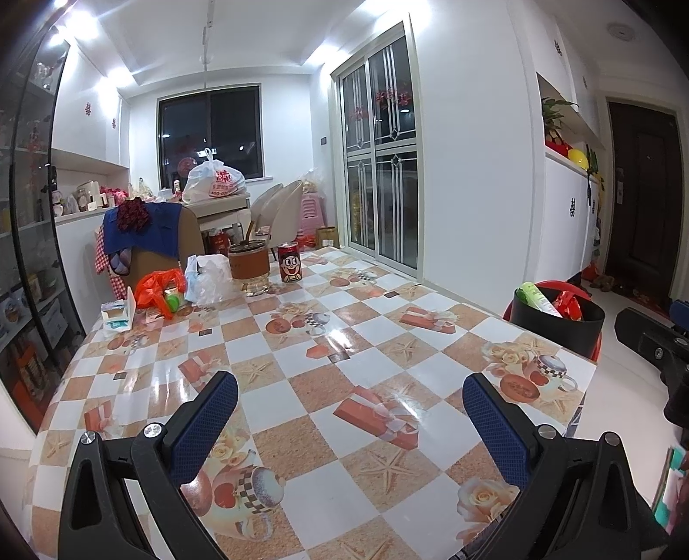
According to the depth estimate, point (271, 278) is 0.66 m from the camera.
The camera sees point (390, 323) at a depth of 0.41 m.
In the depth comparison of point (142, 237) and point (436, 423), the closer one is point (436, 423).
